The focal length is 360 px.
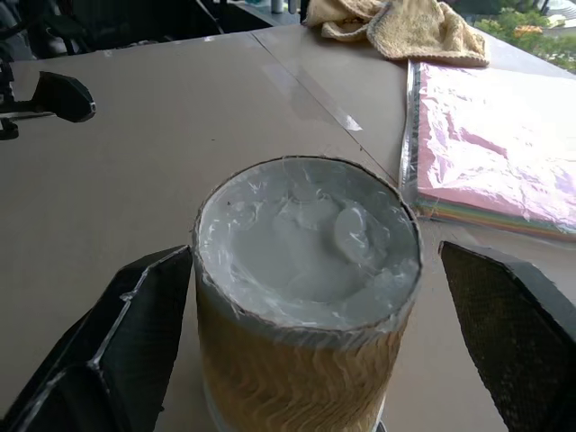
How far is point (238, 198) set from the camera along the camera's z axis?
92 millimetres

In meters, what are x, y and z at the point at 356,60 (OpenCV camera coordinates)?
(0.102, -0.215, 0.490)

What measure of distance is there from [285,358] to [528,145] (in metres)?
0.34

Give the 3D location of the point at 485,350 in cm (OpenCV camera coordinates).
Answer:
(4.5, 3.0, 7.7)

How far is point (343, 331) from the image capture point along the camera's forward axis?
0.222 ft

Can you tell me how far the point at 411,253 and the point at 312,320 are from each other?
0.03m

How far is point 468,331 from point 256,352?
5.1cm

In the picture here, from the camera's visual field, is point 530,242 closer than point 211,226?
No

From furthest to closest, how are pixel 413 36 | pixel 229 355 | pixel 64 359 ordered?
pixel 413 36, pixel 229 355, pixel 64 359

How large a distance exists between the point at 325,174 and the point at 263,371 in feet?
0.17

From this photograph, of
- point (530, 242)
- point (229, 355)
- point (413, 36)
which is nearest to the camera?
point (229, 355)

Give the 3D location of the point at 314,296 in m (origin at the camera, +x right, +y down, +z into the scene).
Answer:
(0.006, 0.017, 0.074)

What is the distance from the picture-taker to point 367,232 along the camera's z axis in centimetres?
8.0

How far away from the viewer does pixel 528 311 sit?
0.06 meters

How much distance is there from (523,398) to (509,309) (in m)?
0.02

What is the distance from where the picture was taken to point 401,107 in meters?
0.40

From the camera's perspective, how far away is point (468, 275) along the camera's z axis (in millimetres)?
83

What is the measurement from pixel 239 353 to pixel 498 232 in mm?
253

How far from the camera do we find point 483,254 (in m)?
0.08

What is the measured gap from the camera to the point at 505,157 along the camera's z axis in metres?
0.30

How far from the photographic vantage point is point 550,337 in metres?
0.06

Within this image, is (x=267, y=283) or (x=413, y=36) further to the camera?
(x=413, y=36)

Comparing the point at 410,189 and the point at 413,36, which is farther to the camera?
the point at 413,36
